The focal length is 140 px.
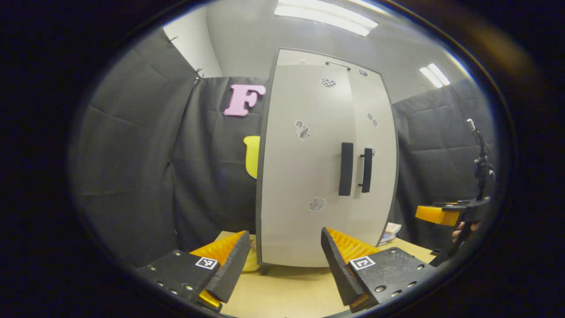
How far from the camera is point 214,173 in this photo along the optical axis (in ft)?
2.92

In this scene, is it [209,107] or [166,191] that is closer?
[166,191]

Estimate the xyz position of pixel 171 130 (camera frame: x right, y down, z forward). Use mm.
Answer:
(-791, -237, 748)

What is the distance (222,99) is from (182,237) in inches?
50.74

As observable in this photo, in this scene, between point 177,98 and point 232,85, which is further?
point 232,85

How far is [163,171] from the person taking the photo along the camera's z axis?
0.69 meters

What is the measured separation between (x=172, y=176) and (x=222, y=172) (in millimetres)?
386

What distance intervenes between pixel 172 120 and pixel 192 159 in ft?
1.22

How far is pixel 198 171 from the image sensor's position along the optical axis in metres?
0.85

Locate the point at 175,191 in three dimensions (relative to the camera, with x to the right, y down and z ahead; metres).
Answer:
(-0.761, 0.250, 0.763)

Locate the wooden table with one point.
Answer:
[287, 296]

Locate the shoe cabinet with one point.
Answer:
(309, 176)

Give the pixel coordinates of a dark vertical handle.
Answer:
(346,169)

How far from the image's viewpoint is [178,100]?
2.523 feet

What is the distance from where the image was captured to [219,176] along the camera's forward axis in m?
0.90

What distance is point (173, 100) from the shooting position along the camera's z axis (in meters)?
0.71

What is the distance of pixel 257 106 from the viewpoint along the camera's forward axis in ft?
3.31

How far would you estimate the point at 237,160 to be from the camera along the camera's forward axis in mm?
935

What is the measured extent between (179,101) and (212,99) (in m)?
0.28
